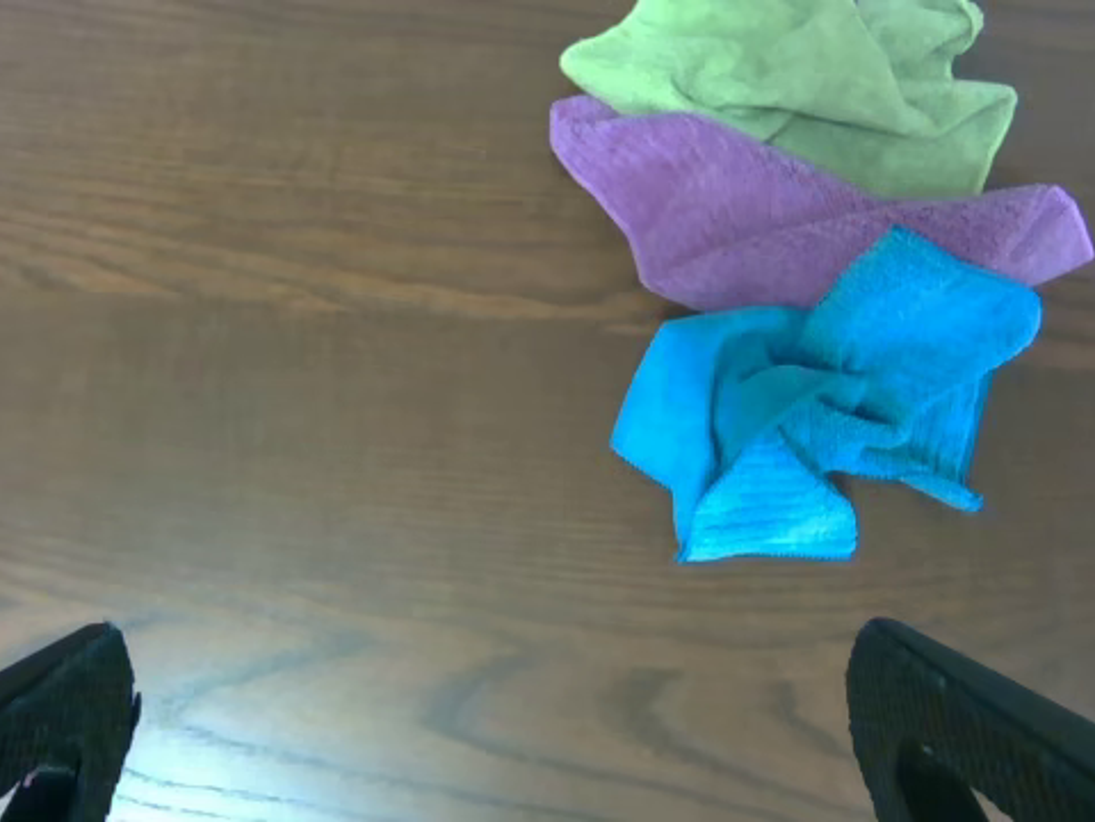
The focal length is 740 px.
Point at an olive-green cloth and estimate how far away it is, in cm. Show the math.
Pixel: (806, 67)
Edges: (601, 99), (1016, 99)
Size in pixels = 1016 - 601 = 415 px
Real size: about 23.9 cm
Distance from the camera = focal length * real size / size in pixels = 740 * 23.9 / 415 = 42.6 cm
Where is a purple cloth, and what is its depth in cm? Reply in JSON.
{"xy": [785, 218], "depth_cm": 38.3}
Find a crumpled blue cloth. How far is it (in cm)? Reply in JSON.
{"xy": [817, 423], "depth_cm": 34.8}
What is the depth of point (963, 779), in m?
0.076
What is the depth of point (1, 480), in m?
0.412
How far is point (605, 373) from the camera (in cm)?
41.7
